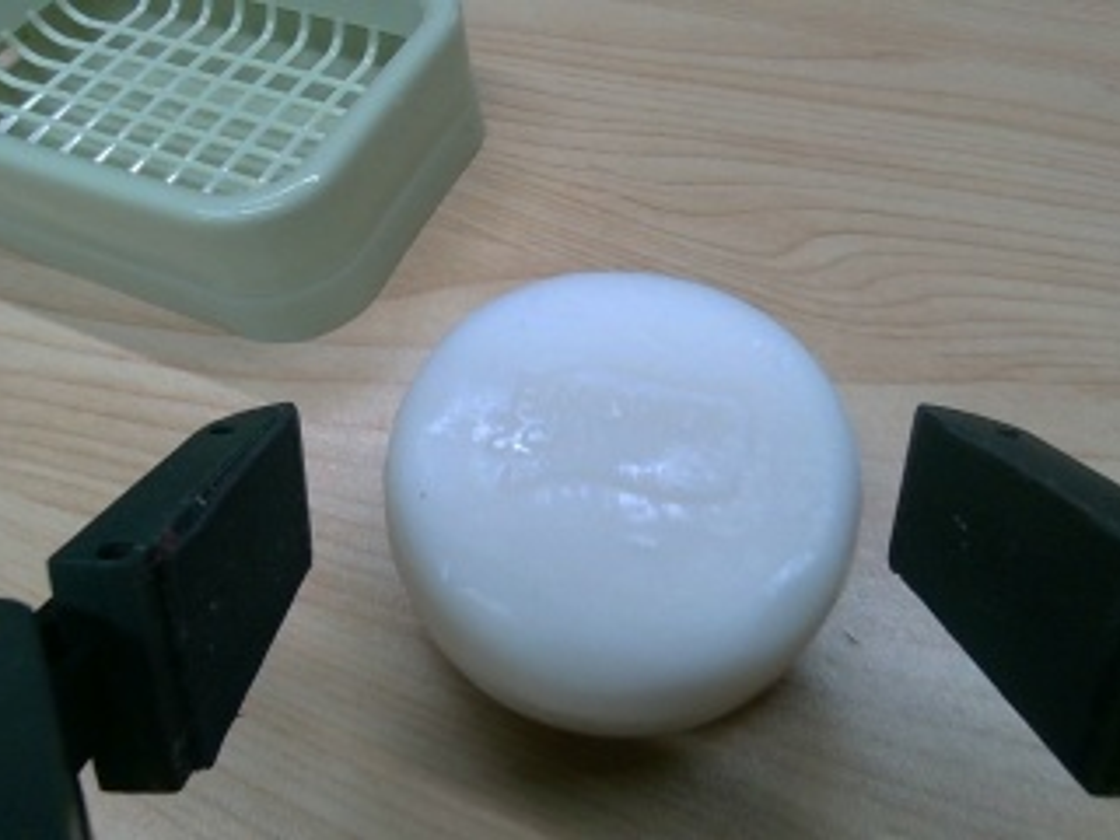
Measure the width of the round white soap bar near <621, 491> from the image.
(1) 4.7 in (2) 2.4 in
2
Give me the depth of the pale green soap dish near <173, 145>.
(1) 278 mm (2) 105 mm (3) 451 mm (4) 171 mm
4
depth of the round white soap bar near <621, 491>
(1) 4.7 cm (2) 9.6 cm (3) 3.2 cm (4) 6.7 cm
2
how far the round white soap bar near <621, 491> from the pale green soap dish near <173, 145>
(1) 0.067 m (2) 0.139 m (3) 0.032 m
2
